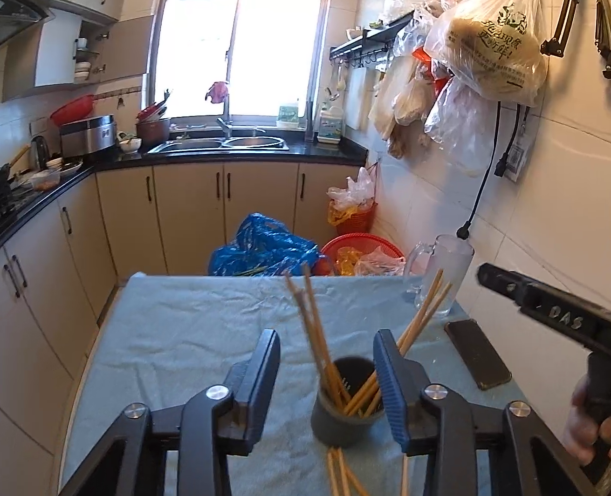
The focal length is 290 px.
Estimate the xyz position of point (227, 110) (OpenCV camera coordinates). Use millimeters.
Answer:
(-511, -885, 1650)

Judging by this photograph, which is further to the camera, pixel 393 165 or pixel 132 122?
pixel 132 122

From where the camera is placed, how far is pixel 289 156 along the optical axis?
1353 millimetres

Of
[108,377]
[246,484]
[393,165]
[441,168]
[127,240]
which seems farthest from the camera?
[127,240]

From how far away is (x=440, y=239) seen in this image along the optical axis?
49.9 cm

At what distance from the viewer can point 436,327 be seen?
1.621ft

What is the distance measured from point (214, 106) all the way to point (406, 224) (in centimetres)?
148.4

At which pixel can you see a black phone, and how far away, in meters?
(477,351), 0.428 meters

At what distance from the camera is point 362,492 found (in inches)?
9.06

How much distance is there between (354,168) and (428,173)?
594 mm

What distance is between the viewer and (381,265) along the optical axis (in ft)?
3.12

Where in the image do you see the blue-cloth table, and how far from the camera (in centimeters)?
[190,326], 44.3 centimeters

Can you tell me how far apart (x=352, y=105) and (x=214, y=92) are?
31.23 inches

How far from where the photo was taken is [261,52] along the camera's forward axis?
157.7 centimetres

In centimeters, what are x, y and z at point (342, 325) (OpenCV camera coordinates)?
(6.4, 13.6, 48.4)

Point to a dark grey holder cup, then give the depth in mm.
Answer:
(343, 420), 244 mm

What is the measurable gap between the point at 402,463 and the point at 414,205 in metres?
0.87

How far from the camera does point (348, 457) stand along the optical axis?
27.7cm

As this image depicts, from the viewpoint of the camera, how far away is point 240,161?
1322mm
